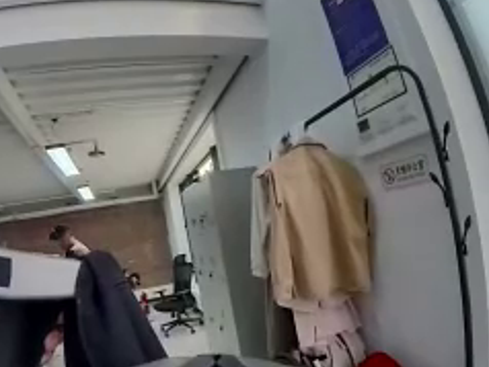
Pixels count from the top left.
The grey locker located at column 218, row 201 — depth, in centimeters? 229.8 centimeters
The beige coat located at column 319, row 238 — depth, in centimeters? 135.8 centimeters
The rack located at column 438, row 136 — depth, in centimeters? 82.9 centimeters
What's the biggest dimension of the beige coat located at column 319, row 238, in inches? 28.8 inches
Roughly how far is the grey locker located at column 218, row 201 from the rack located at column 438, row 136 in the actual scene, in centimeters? 164.2 centimeters
